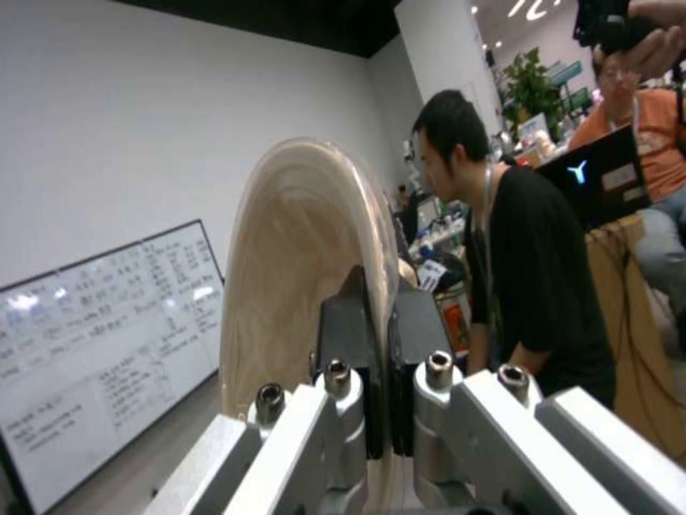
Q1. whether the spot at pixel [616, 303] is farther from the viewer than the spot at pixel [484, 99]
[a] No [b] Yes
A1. a

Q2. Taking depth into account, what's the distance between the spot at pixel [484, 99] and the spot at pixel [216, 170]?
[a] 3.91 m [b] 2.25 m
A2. a

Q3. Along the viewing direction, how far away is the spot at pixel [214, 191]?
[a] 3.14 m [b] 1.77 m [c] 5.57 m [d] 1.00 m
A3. a

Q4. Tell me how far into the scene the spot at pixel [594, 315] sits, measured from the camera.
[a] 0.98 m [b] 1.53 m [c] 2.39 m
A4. a

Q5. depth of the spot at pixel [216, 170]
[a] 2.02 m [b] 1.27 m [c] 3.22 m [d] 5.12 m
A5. c

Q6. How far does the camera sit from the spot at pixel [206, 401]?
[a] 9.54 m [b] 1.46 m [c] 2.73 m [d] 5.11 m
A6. c

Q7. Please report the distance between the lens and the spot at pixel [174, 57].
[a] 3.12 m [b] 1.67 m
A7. a

